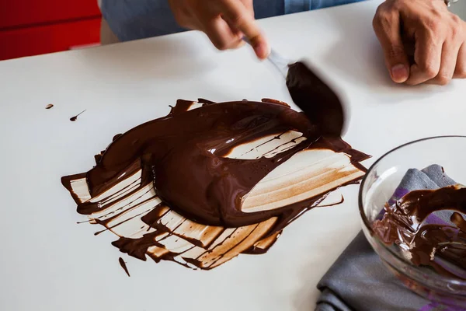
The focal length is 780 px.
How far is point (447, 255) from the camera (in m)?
0.735
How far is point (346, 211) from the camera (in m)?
0.809
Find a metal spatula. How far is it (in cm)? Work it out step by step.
Pixel: (311, 95)
Opposite edges: (247, 40), (342, 131)
Size in pixels = sqrt((342 - 247)^2 + (131 - 40)^2) = 132 px
Real size: about 15.5 cm
Depth = focal length * real size / size in pixels = 780 * 15.5 / 132 = 91.6 cm
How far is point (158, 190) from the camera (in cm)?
83.6
